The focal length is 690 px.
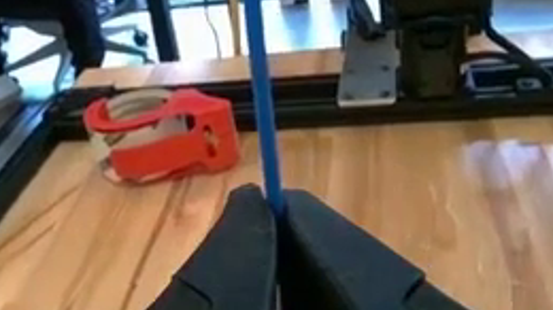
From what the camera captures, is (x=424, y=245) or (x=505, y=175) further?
(x=505, y=175)

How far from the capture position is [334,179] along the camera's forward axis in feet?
1.496

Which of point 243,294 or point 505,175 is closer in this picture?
point 243,294

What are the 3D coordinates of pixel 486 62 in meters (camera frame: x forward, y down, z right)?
(0.542, -0.071, 0.157)

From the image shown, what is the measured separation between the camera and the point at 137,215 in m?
0.447

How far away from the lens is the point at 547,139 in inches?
18.25

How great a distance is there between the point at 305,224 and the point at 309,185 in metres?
0.361

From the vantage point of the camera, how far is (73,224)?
1.471 feet

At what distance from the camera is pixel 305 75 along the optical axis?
0.565 metres

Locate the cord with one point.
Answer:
(252, 43)

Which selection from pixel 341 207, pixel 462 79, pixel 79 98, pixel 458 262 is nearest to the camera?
pixel 458 262

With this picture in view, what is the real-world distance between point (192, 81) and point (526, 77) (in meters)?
0.264

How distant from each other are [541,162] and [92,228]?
0.936 feet

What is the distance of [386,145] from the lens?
480mm

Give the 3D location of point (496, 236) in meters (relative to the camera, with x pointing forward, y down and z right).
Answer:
(0.398, 0.044, 0.119)

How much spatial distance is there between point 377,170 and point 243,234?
37.6 cm

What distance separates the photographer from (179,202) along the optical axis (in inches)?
17.82

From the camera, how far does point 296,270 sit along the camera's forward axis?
86 millimetres
